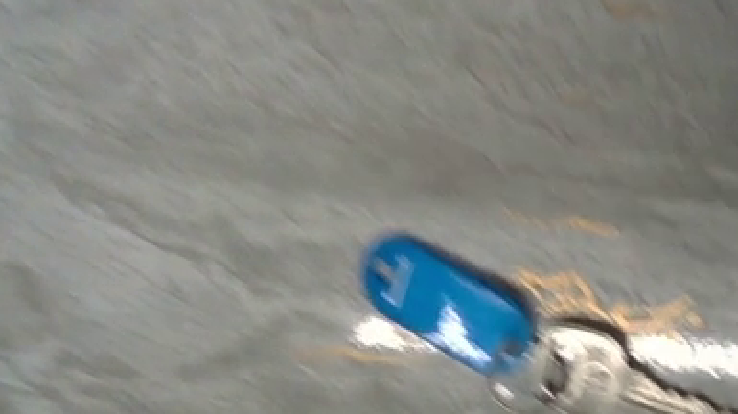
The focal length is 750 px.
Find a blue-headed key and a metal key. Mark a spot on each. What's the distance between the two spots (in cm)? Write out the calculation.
Blue-headed key: at (430, 292), depth: about 18.8 cm
Metal key: at (579, 372), depth: about 18.1 cm
Difference across the image: about 4.1 cm
Depth difference = 18.8 - 18.1 = 0.7 cm
Distance = sqrt(difference across the image^2 + depth difference^2) = sqrt(4.1^2 + 0.7^2) = 4.2 cm
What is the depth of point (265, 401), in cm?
22.3
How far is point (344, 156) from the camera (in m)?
0.191
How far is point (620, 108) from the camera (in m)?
0.161
